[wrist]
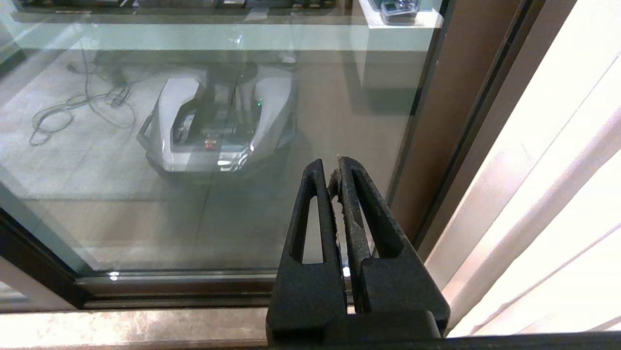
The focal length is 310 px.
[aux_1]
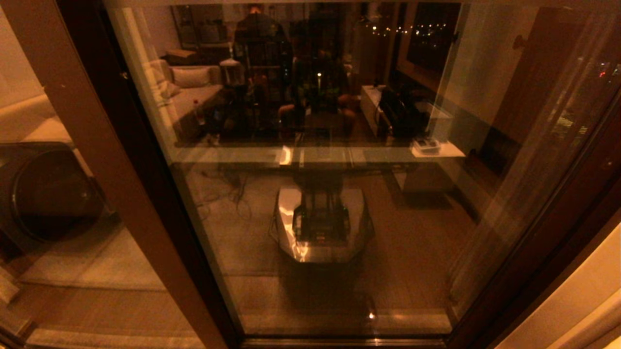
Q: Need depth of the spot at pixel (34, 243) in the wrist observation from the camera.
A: 32.3 inches
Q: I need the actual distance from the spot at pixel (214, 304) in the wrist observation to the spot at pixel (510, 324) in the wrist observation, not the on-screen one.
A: 32.5 inches
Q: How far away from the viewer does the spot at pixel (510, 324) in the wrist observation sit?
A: 21.3 inches
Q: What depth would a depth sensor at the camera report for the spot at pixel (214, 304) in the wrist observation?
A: 39.6 inches
